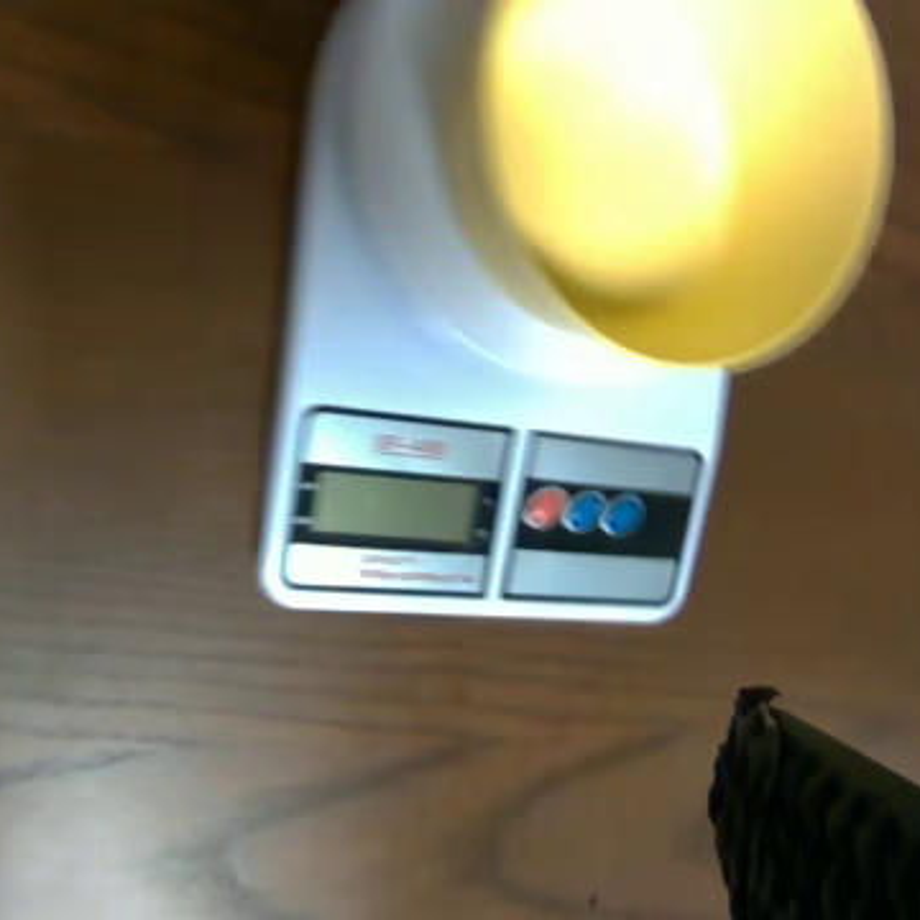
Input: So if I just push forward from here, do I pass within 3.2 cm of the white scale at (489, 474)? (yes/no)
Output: No
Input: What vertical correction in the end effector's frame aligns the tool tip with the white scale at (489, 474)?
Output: Down: 4.6 cm
